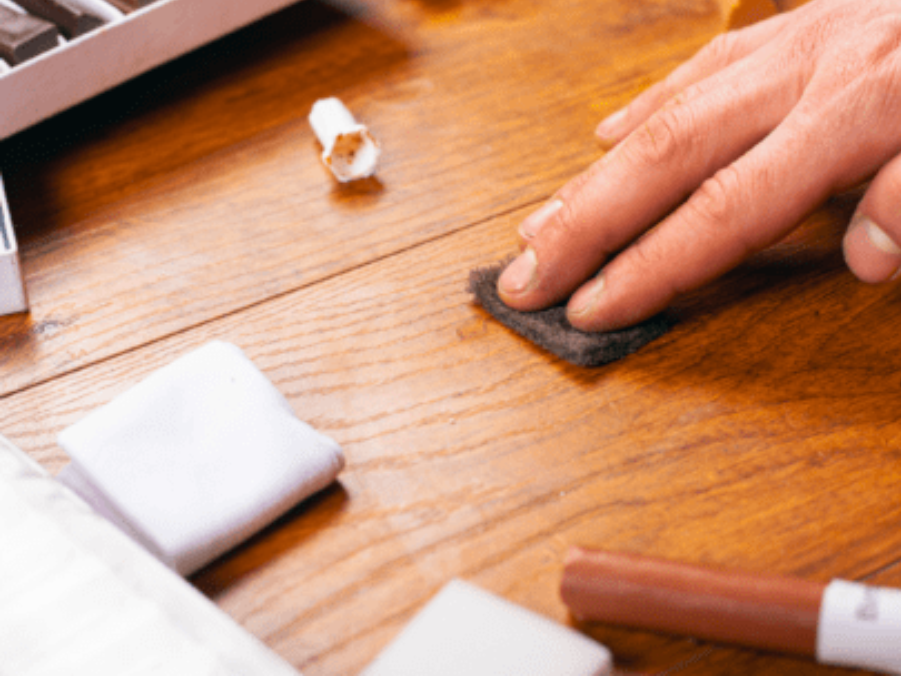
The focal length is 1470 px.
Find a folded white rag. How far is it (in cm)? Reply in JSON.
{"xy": [196, 456], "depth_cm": 34.5}
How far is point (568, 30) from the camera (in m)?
0.493
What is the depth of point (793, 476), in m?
0.351
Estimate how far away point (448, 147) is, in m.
0.449
